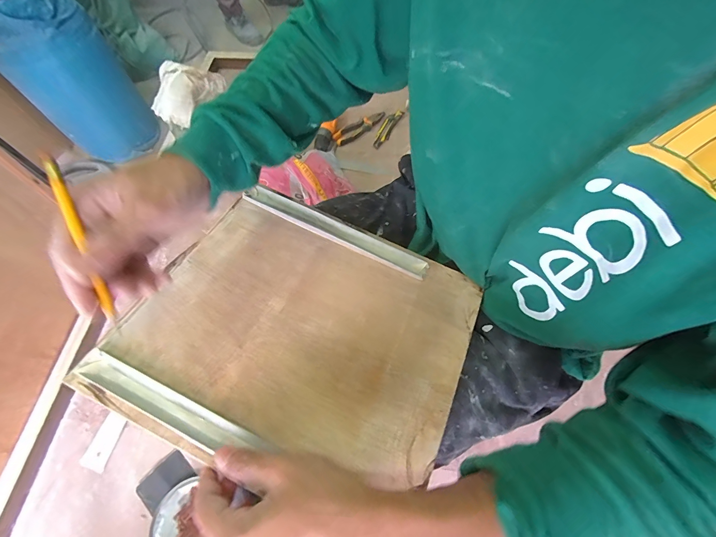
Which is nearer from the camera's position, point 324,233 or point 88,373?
point 88,373

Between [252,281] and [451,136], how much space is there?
245mm

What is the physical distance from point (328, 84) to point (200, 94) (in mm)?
548

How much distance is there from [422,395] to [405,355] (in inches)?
1.58

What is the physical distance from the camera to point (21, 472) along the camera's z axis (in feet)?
2.047

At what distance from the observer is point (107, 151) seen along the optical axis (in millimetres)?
1410

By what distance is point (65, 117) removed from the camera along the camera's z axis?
1.201 meters

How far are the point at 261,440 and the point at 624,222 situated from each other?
31.4cm

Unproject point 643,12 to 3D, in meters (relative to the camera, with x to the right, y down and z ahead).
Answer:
(0.135, -0.121, 0.157)

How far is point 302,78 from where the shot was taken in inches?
13.66

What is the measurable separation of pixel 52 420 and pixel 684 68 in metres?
1.018

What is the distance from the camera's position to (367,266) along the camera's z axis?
1.276ft

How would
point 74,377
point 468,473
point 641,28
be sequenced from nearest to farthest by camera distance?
point 641,28 → point 468,473 → point 74,377

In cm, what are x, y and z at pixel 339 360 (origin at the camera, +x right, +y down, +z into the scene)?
(-1.8, 9.0, 32.8)

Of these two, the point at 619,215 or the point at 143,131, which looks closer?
the point at 619,215

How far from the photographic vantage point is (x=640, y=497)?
0.651 feet

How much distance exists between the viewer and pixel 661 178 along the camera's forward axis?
0.603 ft

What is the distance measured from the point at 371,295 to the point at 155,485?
0.632m

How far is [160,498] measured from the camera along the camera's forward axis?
64.4 cm

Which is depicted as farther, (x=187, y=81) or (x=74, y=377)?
(x=187, y=81)

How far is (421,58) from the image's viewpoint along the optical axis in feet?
0.912

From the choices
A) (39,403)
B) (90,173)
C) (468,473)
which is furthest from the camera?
(90,173)

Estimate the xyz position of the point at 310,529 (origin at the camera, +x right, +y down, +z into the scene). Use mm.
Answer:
(-27, 152, 194)
